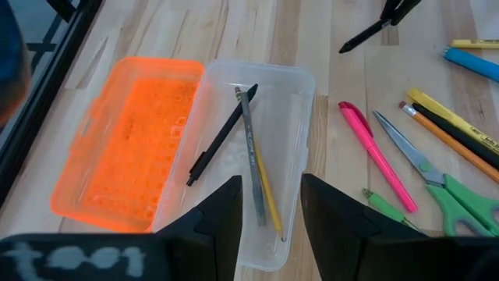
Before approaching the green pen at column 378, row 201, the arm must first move 5 in to the right and 3 in down.
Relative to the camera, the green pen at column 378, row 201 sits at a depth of 10 in.
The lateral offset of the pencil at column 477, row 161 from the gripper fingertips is 9 in to the right.
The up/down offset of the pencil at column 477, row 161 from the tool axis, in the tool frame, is 2 in down.
